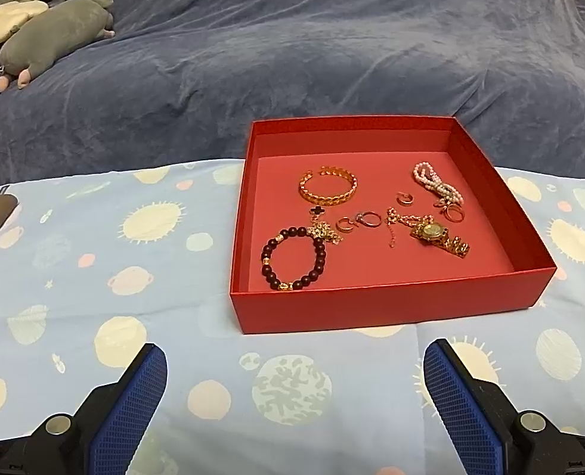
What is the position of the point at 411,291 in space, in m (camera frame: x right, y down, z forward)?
(0.078, 0.035, 0.232)

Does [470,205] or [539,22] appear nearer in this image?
[470,205]

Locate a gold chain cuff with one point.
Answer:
(329, 188)

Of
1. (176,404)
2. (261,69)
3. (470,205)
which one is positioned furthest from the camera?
(261,69)

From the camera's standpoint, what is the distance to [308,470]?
0.19 meters

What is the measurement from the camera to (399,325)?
261mm

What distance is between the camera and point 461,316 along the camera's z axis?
0.26 m

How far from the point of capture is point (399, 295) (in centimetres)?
23.4

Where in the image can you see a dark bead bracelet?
[295, 258]

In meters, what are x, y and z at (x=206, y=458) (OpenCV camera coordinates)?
(-0.054, 0.136, 0.195)

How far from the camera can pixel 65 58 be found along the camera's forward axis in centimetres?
87.3

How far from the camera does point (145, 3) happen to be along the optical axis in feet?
3.45

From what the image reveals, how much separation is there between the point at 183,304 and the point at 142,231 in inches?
4.20

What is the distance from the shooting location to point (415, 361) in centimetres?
23.9

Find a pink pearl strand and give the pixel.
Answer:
(435, 181)

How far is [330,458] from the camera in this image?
19.4cm

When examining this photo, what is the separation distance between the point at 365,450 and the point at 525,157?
856 mm

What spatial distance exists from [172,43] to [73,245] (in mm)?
761

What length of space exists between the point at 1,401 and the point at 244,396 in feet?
0.69

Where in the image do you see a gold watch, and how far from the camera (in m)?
(438, 235), 0.306 m

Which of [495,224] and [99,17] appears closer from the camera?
[495,224]

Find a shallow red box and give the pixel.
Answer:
(390,306)

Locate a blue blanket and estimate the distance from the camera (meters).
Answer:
[295,29], 0.850 meters
